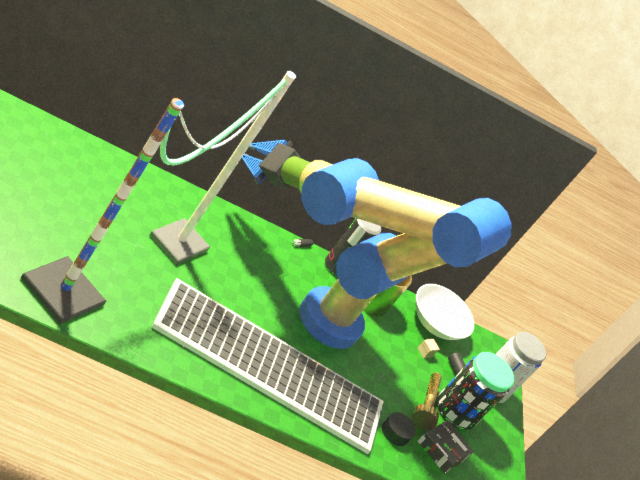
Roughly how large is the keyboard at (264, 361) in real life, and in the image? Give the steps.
Actual size: about 43.1 cm
Edge pixels: (164, 302), (376, 427)
Size in pixels = sqrt((376 - 164)^2 + (427 - 302)^2) = 246 px
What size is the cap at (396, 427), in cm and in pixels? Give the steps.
Actual size: about 5.4 cm
Edge pixels: (387, 418), (409, 440)
Size in pixels = sqrt((409 - 387)^2 + (440 - 418)^2) = 31 px
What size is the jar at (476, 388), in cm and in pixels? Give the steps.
Actual size: about 15.0 cm
Edge pixels: (447, 419), (503, 360)
Size in pixels = sqrt((503 - 447)^2 + (419 - 360)^2) = 81 px
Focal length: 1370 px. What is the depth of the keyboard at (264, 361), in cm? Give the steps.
Depth = focal length * actual size / size in pixels = 1370 * 43.1 / 246 = 240.0 cm
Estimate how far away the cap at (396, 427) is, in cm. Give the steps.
Depth = focal length * actual size / size in pixels = 1370 * 5.4 / 31 = 238.6 cm
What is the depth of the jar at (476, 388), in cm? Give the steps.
Depth = focal length * actual size / size in pixels = 1370 * 15.0 / 81 = 253.7 cm
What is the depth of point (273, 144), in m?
2.530
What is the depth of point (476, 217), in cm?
226.8
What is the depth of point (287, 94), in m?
2.910
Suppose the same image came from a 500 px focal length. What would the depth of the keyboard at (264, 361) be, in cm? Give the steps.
Depth = focal length * actual size / size in pixels = 500 * 43.1 / 246 = 87.6 cm
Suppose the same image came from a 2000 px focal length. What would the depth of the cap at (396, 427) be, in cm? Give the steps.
Depth = focal length * actual size / size in pixels = 2000 * 5.4 / 31 = 348.4 cm
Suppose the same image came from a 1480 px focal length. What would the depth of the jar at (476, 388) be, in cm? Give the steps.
Depth = focal length * actual size / size in pixels = 1480 * 15.0 / 81 = 274.1 cm
